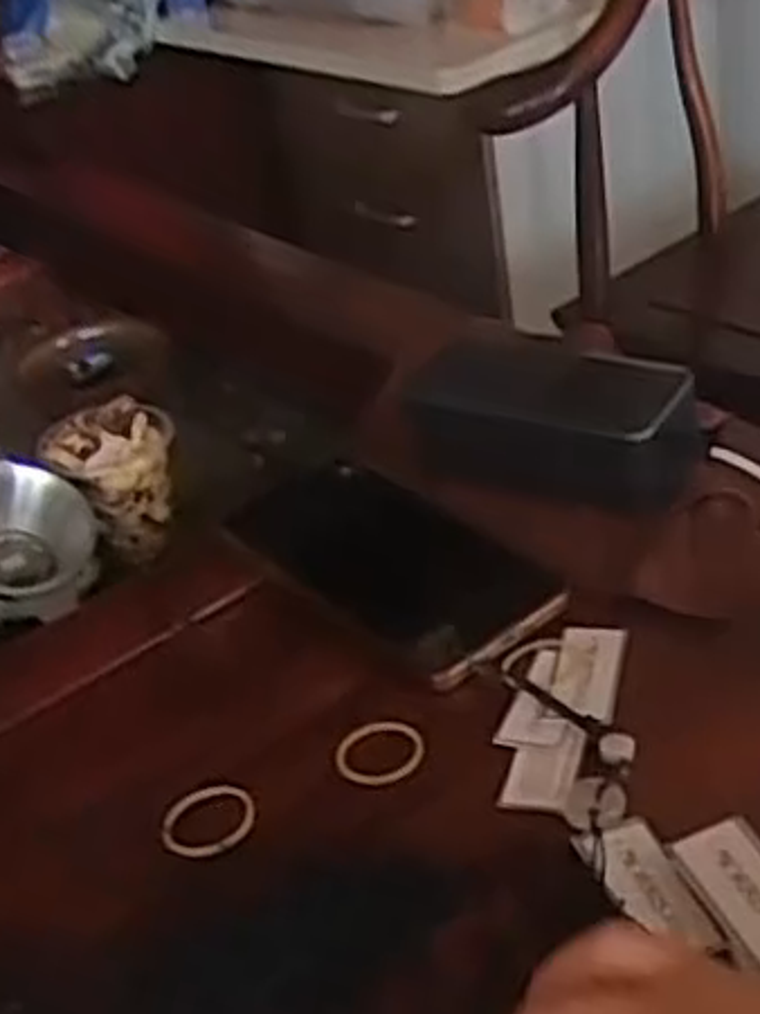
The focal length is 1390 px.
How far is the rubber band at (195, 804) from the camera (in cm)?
49.4
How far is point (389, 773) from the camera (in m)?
0.512
